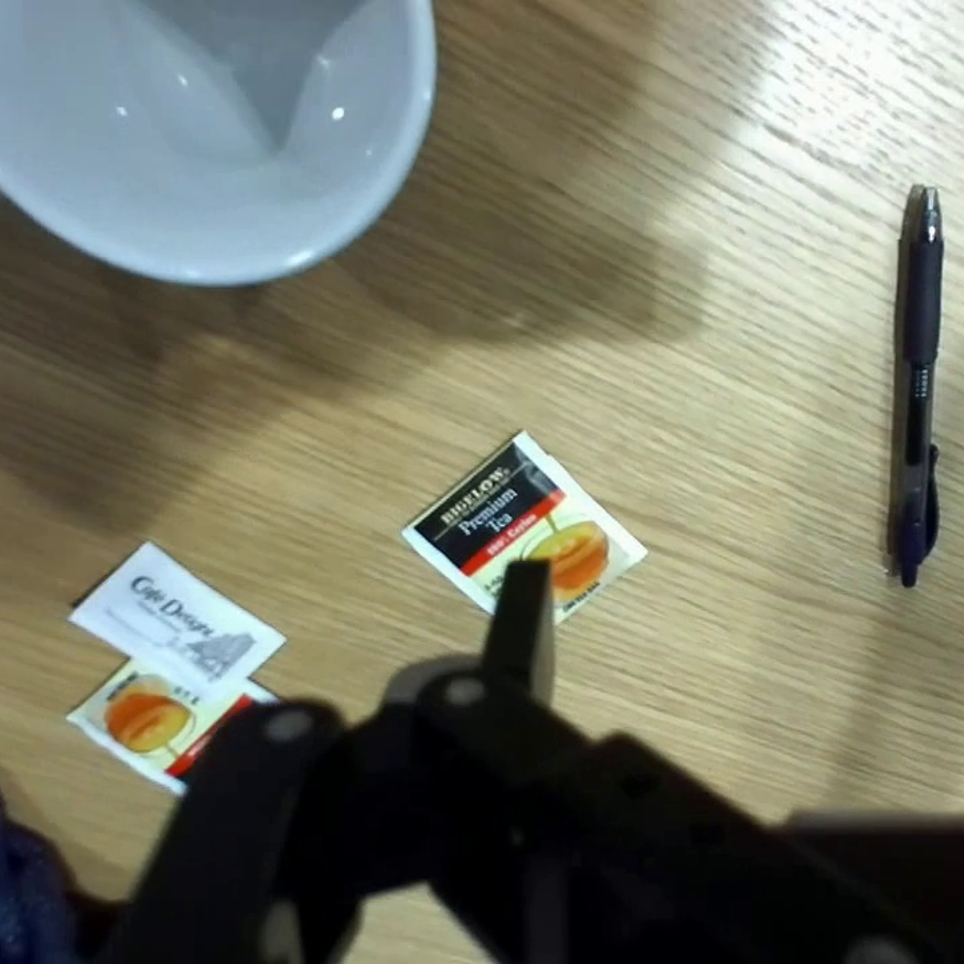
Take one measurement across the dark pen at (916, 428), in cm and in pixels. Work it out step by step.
Physical size ≈ 13.7 cm
Opposite edges: (911, 586), (925, 187)
Size in pixels = √((925 - 911)² + (586 - 187)²) = 399 px
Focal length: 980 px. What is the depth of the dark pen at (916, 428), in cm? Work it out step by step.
Depth = focal length · physical size / size in pixels = 980 · 13.7 / 399 = 33.6 cm
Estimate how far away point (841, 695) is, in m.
0.376
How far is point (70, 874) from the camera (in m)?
0.377
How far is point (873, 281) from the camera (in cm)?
30.2
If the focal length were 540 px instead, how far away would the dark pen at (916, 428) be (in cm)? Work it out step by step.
Depth = focal length · physical size / size in pixels = 540 · 13.7 / 399 = 18.5 cm
